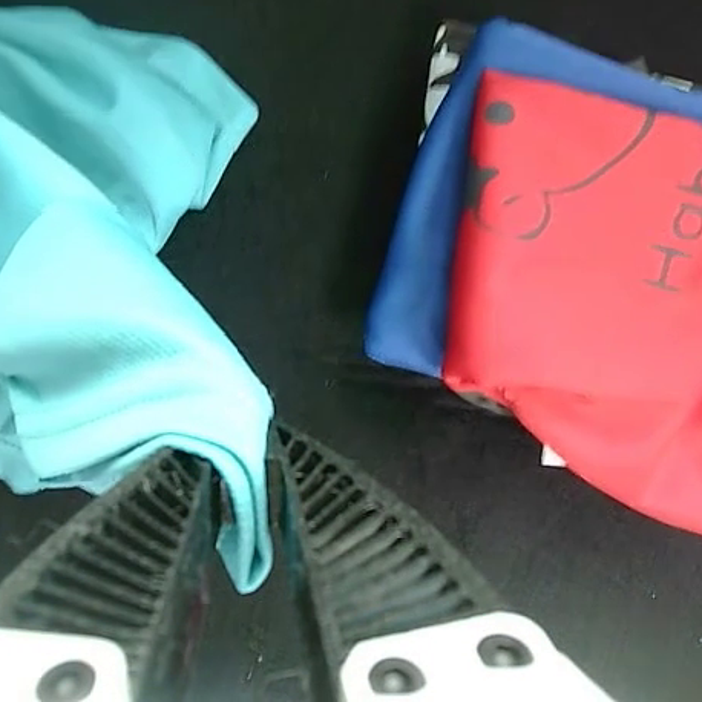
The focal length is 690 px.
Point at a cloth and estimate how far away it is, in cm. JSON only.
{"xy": [615, 284], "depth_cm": 24.6}
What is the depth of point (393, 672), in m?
0.075
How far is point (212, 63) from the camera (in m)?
0.290
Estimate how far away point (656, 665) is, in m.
0.309
